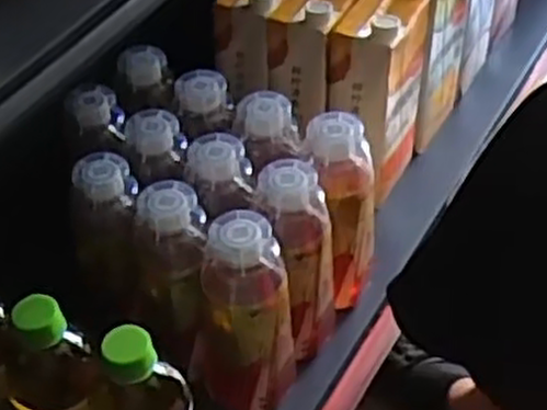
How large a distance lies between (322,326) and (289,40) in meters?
0.276

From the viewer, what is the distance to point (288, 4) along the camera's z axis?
0.838 metres

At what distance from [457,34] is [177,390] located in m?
0.558

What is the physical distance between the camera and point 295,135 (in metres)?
0.747

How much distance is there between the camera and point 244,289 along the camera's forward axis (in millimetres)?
618

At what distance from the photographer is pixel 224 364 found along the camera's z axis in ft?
2.315

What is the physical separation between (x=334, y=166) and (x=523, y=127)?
0.189 meters

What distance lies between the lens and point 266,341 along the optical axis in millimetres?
639

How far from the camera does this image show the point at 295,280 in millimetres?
680

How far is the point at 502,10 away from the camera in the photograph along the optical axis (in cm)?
109.4

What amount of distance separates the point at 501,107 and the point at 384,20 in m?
0.329

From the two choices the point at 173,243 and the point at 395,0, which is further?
the point at 395,0

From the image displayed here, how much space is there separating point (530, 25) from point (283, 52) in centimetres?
47.5

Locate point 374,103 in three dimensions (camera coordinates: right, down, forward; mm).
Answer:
(96, -97, 821)

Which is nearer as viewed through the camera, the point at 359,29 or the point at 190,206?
the point at 190,206

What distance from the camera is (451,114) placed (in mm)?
1021

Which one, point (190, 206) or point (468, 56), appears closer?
point (190, 206)

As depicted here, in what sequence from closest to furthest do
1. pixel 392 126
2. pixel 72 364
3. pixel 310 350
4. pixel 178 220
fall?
pixel 72 364
pixel 178 220
pixel 310 350
pixel 392 126

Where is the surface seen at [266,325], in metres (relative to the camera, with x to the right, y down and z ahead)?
(-0.005, 0.091, 0.635)

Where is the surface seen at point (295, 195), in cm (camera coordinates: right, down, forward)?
(1.7, -0.7, 65.2)

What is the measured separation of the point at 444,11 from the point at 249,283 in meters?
0.408

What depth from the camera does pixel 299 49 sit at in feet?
2.692

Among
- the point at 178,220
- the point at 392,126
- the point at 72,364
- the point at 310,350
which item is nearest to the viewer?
the point at 72,364
